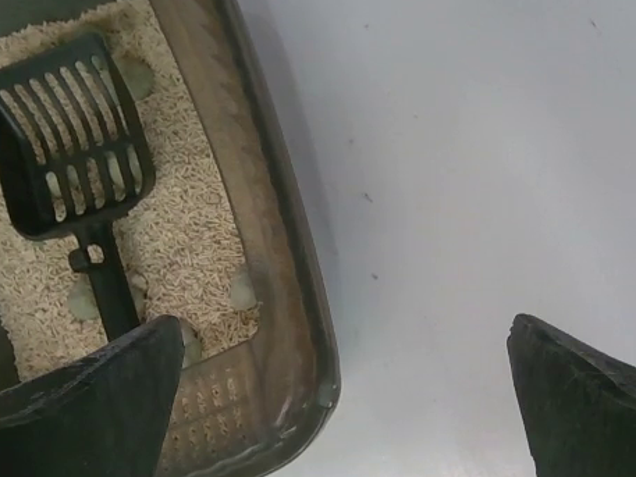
(1) Now determine: pixel (135, 470) or the scoop located at (70, 153), which is farther from the camera?
Solution: the scoop located at (70, 153)
(2) i need the depth for pixel (166, 128)
Solution: 15.2 inches
(3) camera to pixel (535, 221) distance pls
Solution: 13.2 inches
